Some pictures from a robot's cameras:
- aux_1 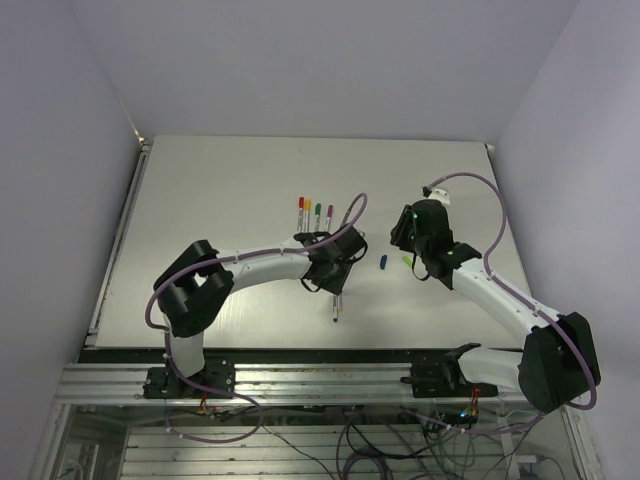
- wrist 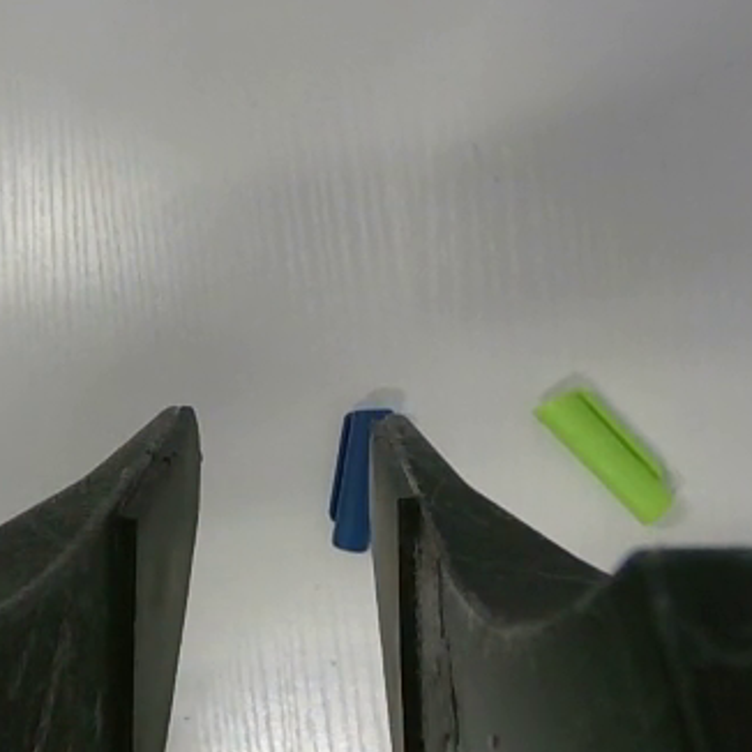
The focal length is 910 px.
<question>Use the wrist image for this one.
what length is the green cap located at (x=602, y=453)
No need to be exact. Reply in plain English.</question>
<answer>The longest side of the green cap located at (x=602, y=453) is approximately 42 millimetres.</answer>
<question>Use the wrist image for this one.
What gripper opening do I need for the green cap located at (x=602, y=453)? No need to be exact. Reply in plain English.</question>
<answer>The real-world width of the green cap located at (x=602, y=453) is close to 16 millimetres.</answer>
